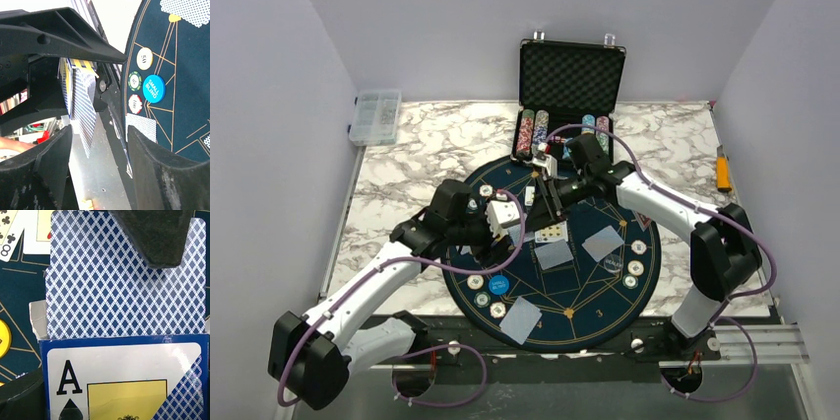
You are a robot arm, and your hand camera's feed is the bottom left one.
The depth at the surface at (185, 322) is 9.7 centimeters.
From the lens, the card box at (123, 409) is about 9.6 centimeters away.
Out of the surface at (24, 343) and the surface at (139, 285), closest to the camera is the surface at (139, 285).
The distance from the camera to the surface at (34, 283) is 30.0 centimeters.
From the viewpoint, the surface at (209, 218) is farther than the surface at (153, 216) by approximately 19.7 centimeters.
A string stretched from the card box at (123, 409) to the surface at (185, 322) would measure 4.2 centimeters.
